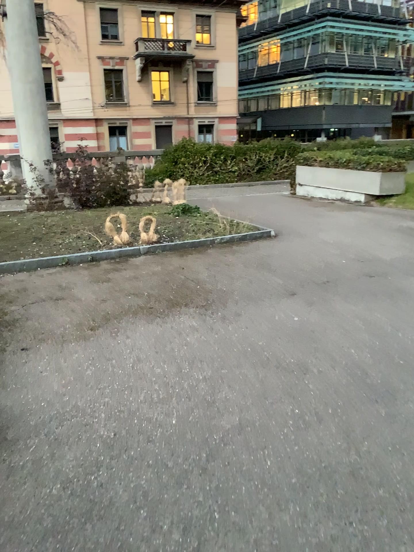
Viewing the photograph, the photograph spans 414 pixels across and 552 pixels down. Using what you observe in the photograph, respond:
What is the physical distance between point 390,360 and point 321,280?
1.45 m

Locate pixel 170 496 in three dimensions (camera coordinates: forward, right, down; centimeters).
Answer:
(185, -14, 92)

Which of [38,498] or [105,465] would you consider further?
[105,465]

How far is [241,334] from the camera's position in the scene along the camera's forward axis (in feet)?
10.6

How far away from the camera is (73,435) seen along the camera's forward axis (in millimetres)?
2232

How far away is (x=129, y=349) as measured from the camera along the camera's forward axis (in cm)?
308

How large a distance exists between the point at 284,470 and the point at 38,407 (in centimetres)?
135

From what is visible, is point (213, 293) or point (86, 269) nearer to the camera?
point (213, 293)

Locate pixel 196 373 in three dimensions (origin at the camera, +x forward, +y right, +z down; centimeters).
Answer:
(275, -6, 62)

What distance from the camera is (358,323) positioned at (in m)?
3.31

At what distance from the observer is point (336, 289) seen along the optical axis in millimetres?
3953

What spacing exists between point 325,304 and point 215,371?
1.31 meters

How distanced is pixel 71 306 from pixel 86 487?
2.11 meters

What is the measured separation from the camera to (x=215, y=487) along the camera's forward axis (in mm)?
1886

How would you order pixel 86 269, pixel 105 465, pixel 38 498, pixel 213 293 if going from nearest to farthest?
pixel 38 498
pixel 105 465
pixel 213 293
pixel 86 269

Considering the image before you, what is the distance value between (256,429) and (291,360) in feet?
2.35

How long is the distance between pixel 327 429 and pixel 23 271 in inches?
144

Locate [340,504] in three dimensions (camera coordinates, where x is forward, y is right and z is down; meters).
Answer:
(1.77, 0.52, 0.91)

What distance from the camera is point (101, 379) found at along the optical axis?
272cm

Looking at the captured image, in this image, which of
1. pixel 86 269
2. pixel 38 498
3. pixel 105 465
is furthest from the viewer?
pixel 86 269

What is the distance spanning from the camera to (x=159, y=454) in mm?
2086

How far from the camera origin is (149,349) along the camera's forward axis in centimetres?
307
